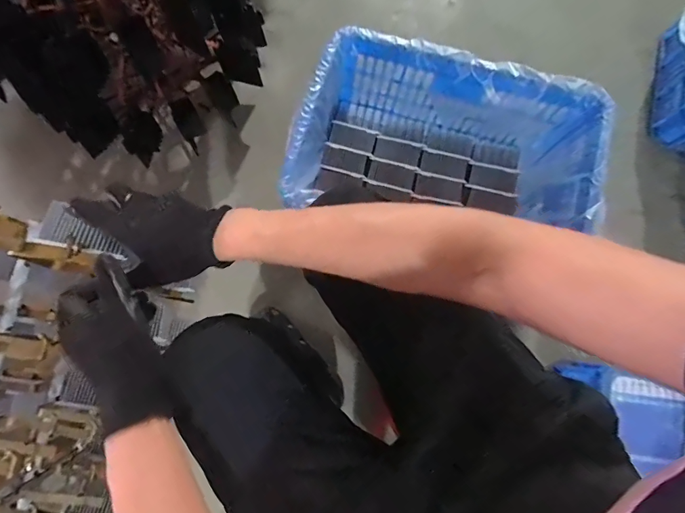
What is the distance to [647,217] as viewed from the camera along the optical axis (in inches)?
39.07

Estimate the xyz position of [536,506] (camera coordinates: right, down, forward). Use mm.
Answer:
(166, 216, 379)

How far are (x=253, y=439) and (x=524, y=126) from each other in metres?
0.754

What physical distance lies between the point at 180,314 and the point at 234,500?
1.860 feet

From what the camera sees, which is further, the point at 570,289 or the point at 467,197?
the point at 467,197

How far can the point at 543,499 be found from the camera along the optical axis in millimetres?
380

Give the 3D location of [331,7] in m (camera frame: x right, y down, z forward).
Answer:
(-0.033, -0.693, 1.082)

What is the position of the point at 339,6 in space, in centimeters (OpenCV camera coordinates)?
(-1.2, -69.2, 108.0)

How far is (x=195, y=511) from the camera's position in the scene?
1.037 ft

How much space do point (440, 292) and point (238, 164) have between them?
706 mm

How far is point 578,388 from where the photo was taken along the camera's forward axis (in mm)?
442

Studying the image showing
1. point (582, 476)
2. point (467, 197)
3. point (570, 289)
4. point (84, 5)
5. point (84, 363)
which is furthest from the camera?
point (467, 197)

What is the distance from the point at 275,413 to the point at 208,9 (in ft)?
2.422

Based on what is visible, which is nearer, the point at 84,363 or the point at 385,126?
the point at 84,363

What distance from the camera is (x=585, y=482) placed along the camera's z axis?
378 mm

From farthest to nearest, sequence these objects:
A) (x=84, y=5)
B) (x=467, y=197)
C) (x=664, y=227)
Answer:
(x=664, y=227) > (x=467, y=197) > (x=84, y=5)

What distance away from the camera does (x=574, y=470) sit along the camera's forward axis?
1.264ft

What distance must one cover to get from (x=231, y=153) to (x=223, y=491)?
28.87 inches

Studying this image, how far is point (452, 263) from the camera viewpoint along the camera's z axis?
0.336 m

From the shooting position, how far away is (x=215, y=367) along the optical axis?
0.386 m

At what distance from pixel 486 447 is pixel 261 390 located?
22.2 cm

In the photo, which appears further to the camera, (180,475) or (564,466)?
(564,466)

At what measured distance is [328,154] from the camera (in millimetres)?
865
